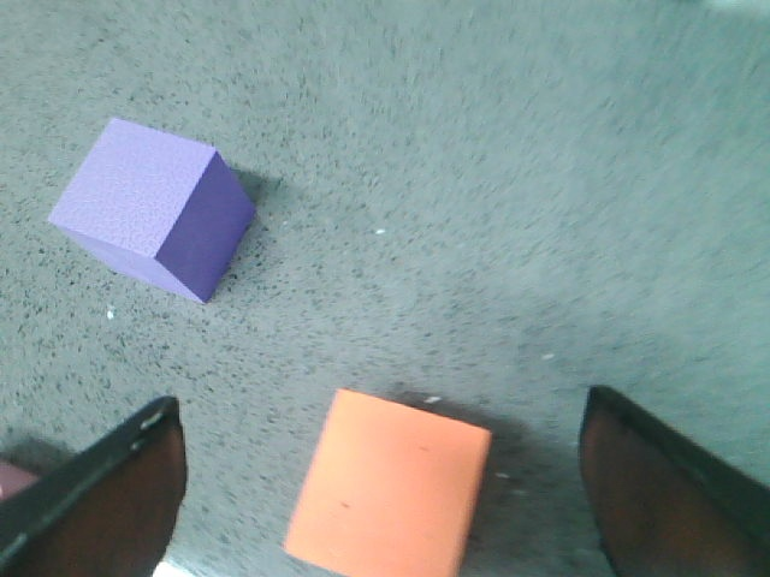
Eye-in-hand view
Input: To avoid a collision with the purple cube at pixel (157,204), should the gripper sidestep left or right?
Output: right
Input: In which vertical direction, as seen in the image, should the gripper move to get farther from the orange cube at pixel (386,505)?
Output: up
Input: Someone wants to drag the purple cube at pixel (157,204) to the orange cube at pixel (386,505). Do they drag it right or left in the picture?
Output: right
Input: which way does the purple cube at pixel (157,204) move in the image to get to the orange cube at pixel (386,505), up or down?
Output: down
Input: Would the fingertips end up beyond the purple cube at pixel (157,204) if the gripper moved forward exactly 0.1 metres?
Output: nope
